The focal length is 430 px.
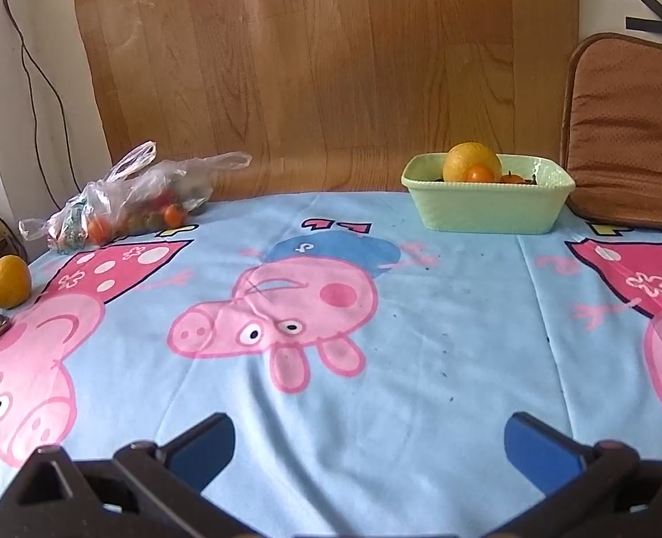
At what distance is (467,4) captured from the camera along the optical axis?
0.44 m

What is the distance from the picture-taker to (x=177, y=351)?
0.29 m

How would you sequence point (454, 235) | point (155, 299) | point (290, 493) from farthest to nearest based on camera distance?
point (454, 235), point (155, 299), point (290, 493)

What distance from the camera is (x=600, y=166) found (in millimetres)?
479

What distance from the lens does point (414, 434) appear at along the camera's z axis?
0.20 m

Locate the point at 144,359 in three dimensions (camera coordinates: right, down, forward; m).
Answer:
(-0.137, 0.062, 0.288)

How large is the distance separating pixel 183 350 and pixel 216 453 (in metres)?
0.19

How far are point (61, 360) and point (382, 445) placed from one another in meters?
0.27

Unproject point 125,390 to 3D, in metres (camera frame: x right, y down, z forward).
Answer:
(-0.141, 0.078, 0.260)

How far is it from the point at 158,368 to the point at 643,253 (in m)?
0.42

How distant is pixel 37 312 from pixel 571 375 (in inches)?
19.27

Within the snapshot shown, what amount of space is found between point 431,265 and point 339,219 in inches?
5.95

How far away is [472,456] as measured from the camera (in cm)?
18.2

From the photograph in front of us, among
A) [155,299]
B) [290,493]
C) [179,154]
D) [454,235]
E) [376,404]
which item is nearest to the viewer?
[290,493]

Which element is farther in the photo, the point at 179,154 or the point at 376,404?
the point at 179,154

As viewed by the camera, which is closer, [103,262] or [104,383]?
[104,383]

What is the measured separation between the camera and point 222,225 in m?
0.50

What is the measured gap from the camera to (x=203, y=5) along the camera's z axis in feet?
1.72

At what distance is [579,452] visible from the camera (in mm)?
84

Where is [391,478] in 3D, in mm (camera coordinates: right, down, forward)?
(27, 96, 180)

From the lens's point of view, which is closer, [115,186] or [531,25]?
[531,25]

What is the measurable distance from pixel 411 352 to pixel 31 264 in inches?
21.48

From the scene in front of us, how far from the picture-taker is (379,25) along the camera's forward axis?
48.3cm
